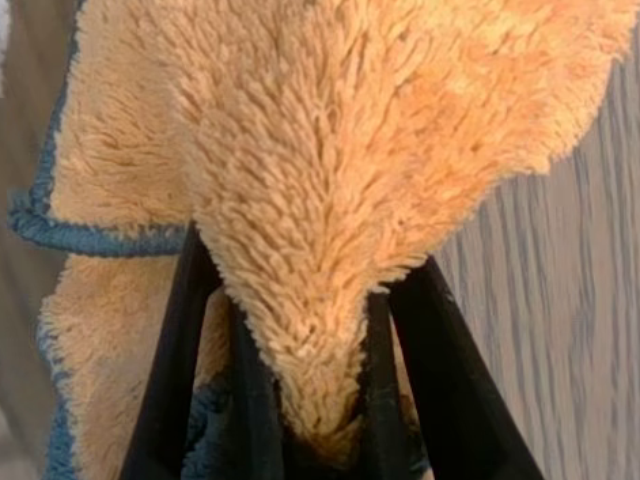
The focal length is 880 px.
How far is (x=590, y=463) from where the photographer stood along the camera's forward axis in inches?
11.18

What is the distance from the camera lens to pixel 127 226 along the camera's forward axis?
14.3 cm

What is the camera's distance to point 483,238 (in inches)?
9.35

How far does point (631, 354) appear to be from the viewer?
274mm

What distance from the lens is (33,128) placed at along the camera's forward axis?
0.591 ft

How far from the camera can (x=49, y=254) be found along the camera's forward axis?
0.621ft

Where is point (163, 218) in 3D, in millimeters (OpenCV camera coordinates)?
(-26, -4, 141)

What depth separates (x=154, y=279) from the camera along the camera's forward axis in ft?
0.48

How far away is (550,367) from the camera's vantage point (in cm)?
26.4

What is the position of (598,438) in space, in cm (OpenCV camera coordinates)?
(8.5, 6.2, 28.2)

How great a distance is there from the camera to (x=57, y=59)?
0.582 ft

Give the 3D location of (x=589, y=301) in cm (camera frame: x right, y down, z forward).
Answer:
(7.6, 1.7, 26.1)
